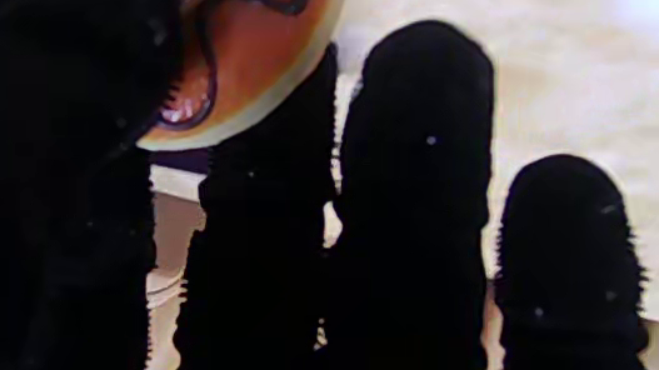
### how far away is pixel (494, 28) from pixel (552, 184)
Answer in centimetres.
17.3 centimetres

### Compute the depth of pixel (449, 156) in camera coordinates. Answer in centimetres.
10.9 centimetres

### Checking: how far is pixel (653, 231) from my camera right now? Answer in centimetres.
37.0 centimetres

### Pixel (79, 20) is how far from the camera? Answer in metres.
0.076 metres

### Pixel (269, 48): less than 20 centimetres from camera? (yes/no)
yes

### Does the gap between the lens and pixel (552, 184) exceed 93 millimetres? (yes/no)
yes

